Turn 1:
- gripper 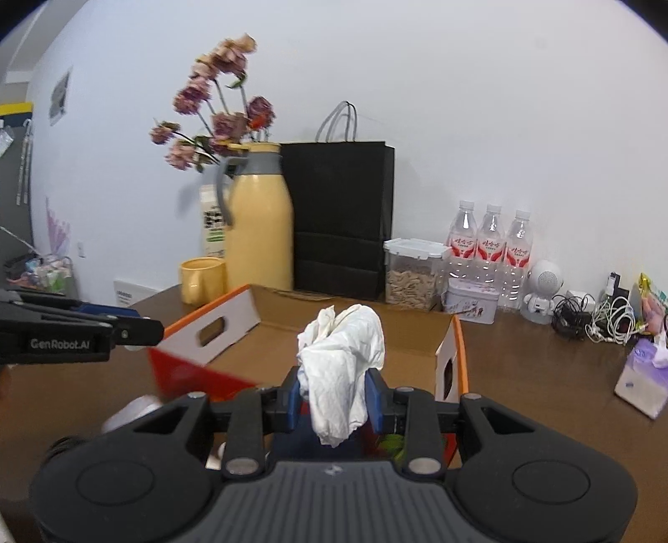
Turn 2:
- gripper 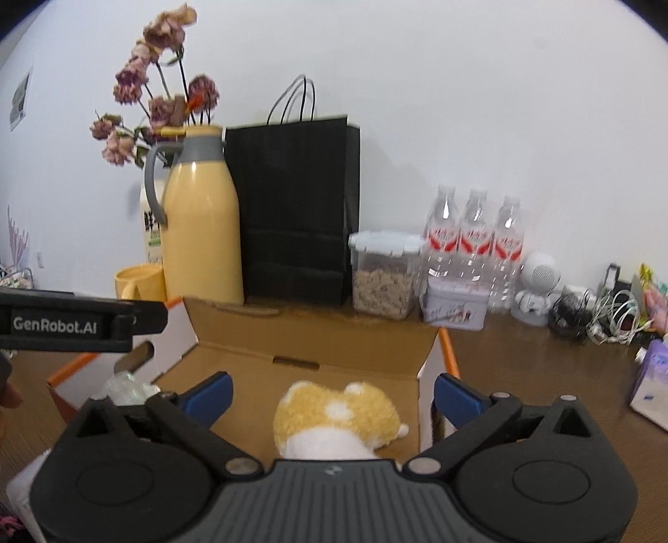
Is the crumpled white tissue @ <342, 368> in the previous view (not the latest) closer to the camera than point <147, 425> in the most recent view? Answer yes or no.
No
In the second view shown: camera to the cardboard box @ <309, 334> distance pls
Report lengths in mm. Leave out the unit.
354
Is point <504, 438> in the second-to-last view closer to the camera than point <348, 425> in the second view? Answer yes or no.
Yes
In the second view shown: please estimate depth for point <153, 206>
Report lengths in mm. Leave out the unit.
386
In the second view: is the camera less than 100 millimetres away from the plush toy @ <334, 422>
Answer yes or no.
No
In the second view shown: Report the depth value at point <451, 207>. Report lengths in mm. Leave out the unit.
520
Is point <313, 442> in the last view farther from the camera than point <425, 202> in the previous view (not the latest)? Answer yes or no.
No
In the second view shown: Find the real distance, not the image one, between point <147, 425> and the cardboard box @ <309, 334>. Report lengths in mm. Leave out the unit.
279
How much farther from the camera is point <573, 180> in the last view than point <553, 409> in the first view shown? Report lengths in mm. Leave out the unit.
130
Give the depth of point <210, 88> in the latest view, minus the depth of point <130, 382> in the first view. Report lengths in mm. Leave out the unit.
68
